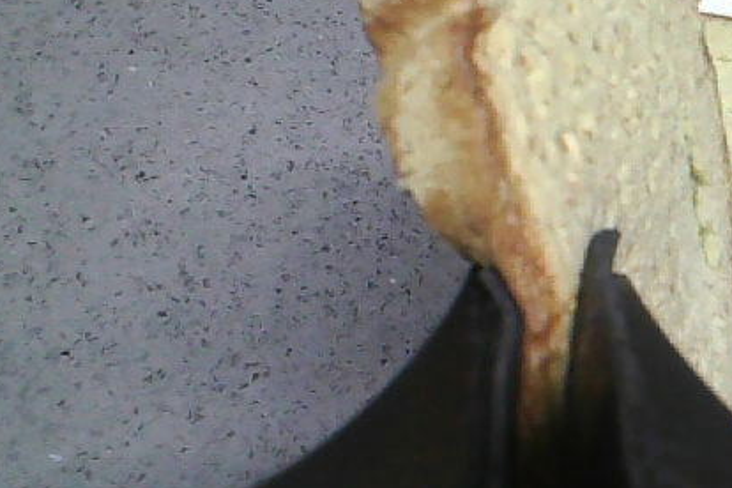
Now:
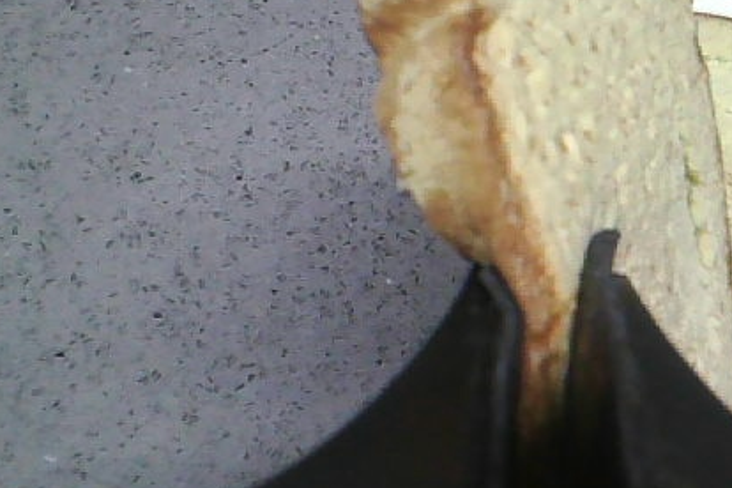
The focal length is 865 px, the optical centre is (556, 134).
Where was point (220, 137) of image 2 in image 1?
[224, 136]
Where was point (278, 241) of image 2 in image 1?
[282, 240]
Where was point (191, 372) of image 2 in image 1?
[196, 371]
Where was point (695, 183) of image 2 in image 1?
[700, 182]
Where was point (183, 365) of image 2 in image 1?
[188, 364]
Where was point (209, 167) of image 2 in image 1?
[213, 166]
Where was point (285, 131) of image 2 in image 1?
[289, 131]
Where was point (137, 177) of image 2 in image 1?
[141, 176]
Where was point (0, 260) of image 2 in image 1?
[6, 259]
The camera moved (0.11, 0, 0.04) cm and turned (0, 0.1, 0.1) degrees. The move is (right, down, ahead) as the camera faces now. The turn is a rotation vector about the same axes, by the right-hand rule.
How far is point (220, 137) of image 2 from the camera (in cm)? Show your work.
In image 1: (224, 136)
Lens distortion: small
Corrected for the turn = (224, 136) rotated by (0, -0.1, -0.1) degrees = (222, 137)
Parallax in x = 222 − 220 = 2 px, too small to triangulate
Depth by eye ≈ 32.0 cm
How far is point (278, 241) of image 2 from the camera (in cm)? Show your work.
In image 1: (282, 240)
Lens distortion: small
Corrected for the turn = (282, 240) rotated by (0, -0.1, -0.1) degrees = (281, 241)
Parallax in x = 281 − 278 = 3 px, too small to triangulate
Depth by eye ≈ 30.5 cm
